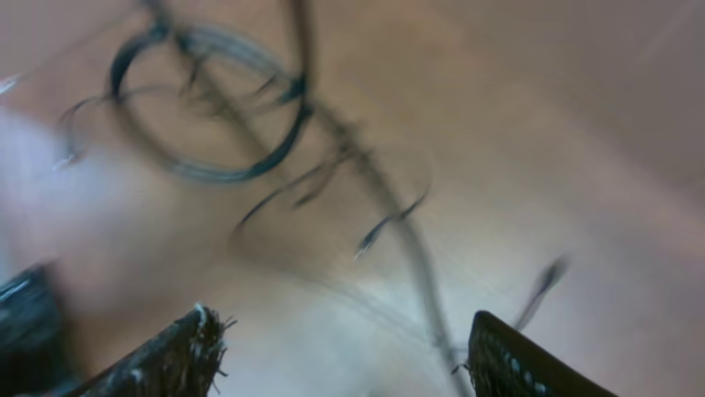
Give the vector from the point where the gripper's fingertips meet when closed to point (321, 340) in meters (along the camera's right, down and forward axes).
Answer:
(-0.035, 0.143, 0.348)

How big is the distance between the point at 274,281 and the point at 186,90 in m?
0.386

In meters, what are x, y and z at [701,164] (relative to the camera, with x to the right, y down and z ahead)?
(0.400, -0.036, 0.403)

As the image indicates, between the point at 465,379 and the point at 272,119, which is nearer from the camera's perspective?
the point at 465,379

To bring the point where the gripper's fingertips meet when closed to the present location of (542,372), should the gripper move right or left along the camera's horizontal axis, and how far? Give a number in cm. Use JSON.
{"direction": "right", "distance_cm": 3.4}

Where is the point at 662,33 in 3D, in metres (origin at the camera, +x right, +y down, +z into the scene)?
(0.317, -0.165, 0.358)

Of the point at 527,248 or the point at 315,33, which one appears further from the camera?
the point at 315,33

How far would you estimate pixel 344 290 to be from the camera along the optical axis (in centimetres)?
46.4

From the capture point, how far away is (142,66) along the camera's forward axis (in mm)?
665

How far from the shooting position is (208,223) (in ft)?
1.717

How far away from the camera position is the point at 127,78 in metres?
0.658

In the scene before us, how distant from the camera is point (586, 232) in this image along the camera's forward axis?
1.508 ft

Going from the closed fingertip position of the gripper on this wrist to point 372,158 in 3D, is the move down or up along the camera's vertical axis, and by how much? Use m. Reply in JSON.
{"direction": "up", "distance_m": 0.092}

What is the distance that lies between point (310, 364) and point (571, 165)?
441mm

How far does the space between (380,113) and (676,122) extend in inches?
14.33

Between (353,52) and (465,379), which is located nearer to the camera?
(465,379)

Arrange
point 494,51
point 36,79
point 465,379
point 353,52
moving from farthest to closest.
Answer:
point 36,79 → point 353,52 → point 494,51 → point 465,379

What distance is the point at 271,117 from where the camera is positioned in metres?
0.586

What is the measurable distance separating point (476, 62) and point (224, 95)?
0.429 metres

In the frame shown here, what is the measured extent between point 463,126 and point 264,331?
0.405 m

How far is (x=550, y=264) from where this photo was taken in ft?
1.471

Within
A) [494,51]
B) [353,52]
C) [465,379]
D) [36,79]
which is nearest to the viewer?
[465,379]

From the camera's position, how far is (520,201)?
485mm

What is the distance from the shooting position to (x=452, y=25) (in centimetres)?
59.8

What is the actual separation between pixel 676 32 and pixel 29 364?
0.809 meters

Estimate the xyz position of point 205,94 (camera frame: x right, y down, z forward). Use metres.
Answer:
(-0.251, -0.179, 0.621)

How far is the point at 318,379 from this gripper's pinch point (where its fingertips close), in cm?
38.1
